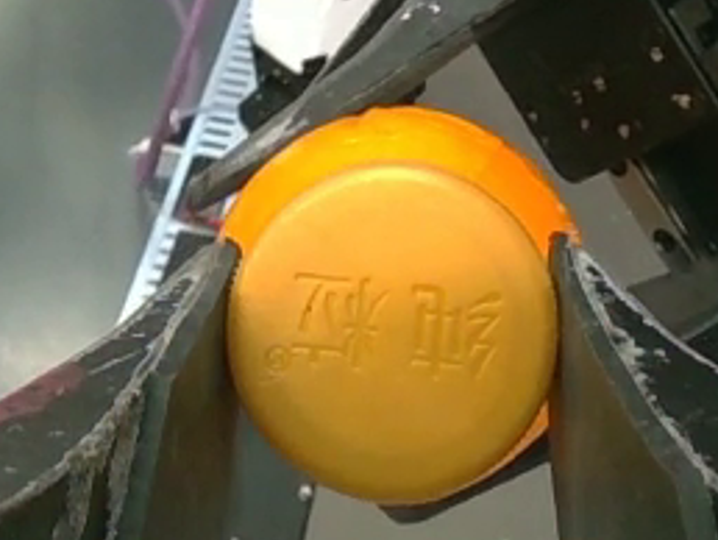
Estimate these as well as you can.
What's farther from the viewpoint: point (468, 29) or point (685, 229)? point (685, 229)
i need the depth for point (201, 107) about 725 mm
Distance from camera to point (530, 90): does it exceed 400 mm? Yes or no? no
